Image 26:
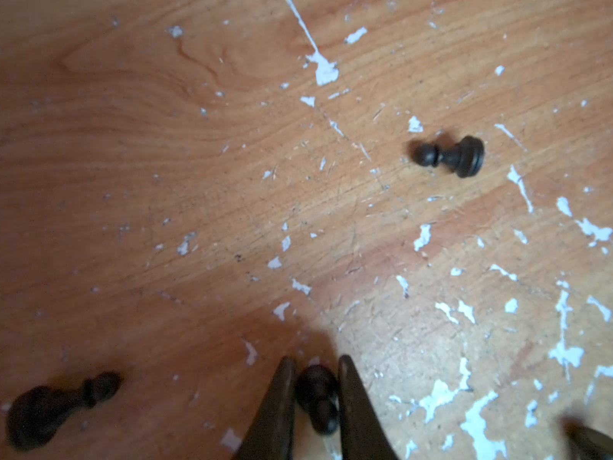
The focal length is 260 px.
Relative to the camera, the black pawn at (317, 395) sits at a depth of 9 cm.
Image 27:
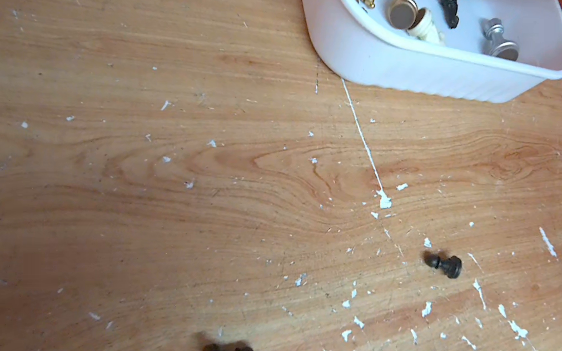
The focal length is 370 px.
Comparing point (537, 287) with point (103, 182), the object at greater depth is point (537, 287).
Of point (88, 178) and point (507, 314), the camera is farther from point (507, 314).
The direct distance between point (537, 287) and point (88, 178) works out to 33 cm.
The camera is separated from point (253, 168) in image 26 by 10 cm.
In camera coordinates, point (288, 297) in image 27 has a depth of 22 cm.
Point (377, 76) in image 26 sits 11 cm from the camera.
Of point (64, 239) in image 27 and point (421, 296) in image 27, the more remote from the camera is point (421, 296) in image 27.
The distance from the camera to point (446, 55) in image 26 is 11 cm.
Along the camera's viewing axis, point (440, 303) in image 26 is 11 cm out.
